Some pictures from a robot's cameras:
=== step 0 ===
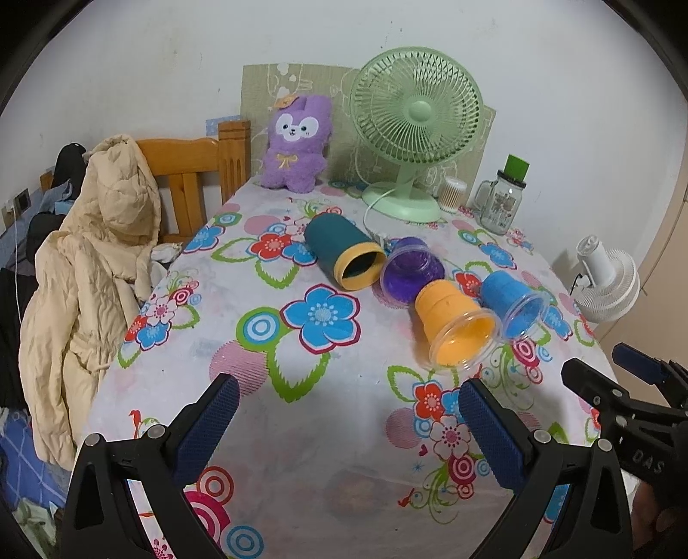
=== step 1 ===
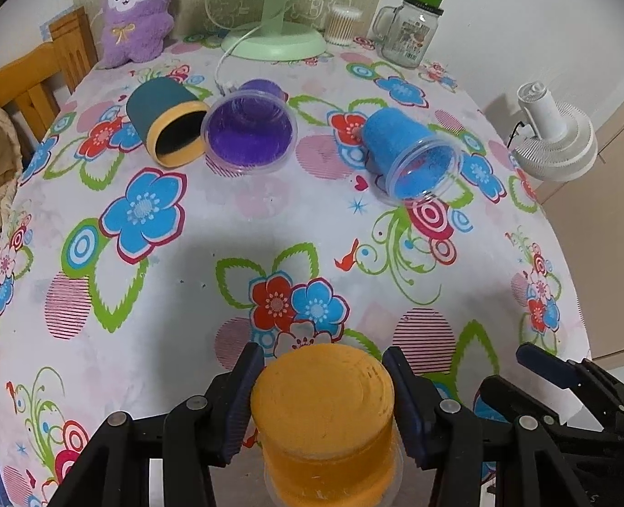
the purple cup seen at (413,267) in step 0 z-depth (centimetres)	36.2
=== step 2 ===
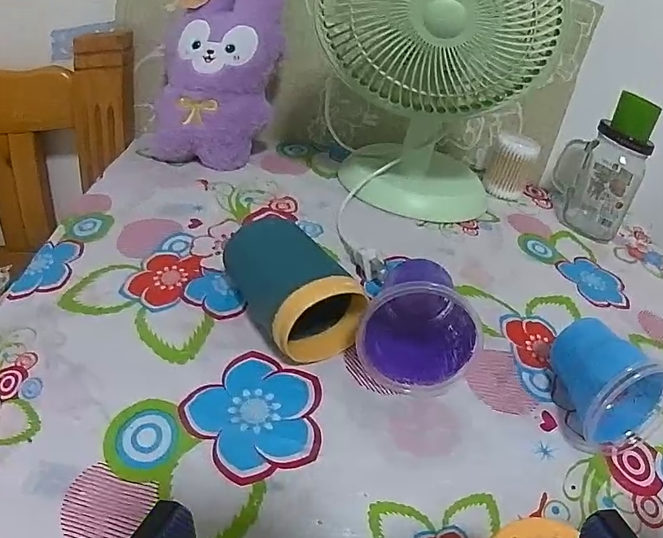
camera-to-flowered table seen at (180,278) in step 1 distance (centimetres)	19.0
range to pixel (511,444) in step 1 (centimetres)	5.3
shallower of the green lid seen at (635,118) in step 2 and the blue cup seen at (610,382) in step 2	blue cup
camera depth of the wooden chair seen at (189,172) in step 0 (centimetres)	52.7
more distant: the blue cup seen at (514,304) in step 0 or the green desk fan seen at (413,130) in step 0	green desk fan
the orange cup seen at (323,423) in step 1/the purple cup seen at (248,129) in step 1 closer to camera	orange cup
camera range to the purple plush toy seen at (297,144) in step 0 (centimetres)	45.6
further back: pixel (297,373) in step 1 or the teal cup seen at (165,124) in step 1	teal cup seen at (165,124) in step 1
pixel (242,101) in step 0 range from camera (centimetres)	45.2
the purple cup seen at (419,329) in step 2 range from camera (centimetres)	37.0
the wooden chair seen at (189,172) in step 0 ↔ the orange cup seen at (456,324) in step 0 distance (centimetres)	67.8
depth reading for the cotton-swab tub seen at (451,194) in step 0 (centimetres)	54.1
